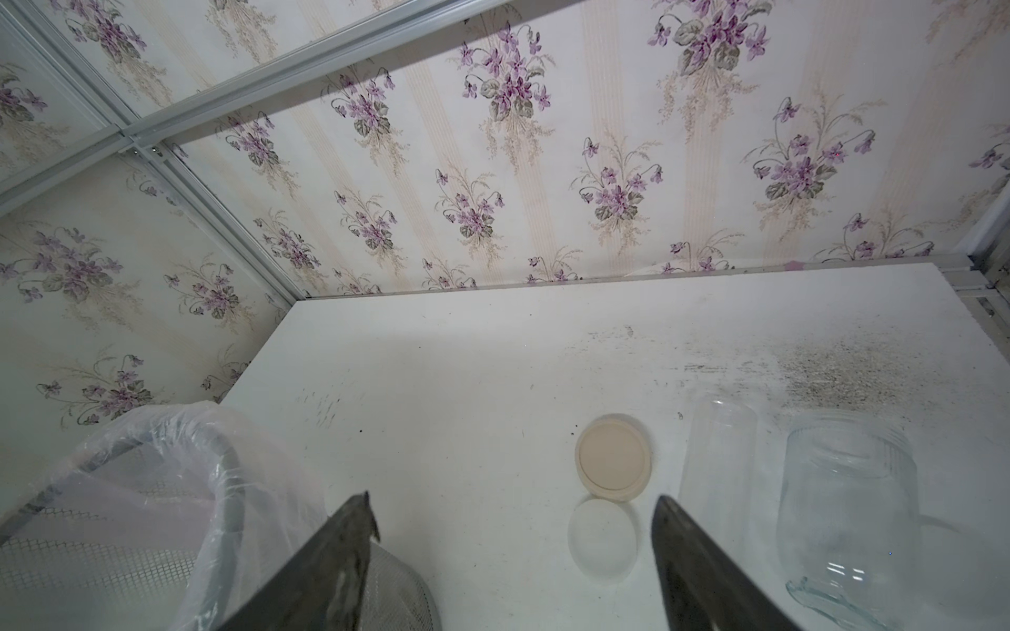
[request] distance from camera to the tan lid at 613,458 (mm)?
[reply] 395 millimetres
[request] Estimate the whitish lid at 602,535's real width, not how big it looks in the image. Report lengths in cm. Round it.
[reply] 7 centimetres
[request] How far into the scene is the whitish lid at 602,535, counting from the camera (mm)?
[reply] 356 millimetres
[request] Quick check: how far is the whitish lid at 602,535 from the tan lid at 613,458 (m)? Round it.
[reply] 0.07 metres
